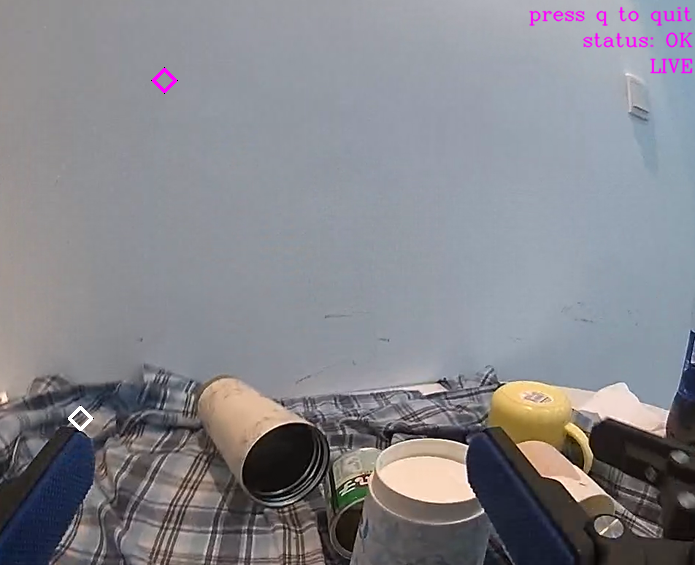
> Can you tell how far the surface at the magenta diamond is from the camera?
47.2 cm.
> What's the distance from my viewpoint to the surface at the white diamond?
41.3 cm.
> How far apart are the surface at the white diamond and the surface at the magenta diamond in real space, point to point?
41.1 cm.
